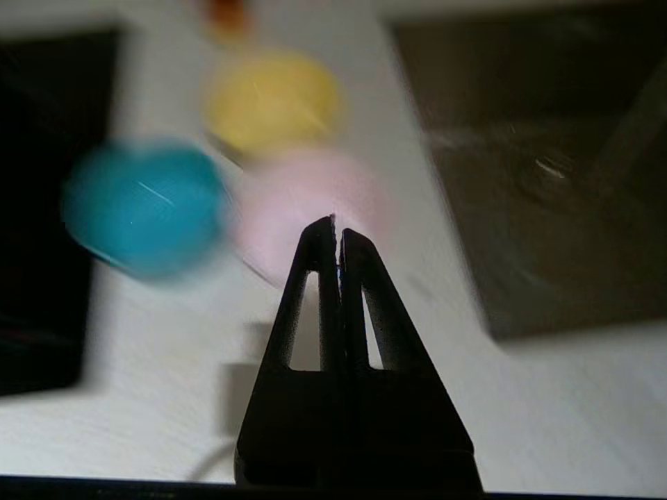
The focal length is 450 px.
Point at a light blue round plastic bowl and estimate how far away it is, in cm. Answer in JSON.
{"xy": [144, 193], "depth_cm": 38.9}
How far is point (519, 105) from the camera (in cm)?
43.1
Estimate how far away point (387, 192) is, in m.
0.388
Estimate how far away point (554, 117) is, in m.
0.424
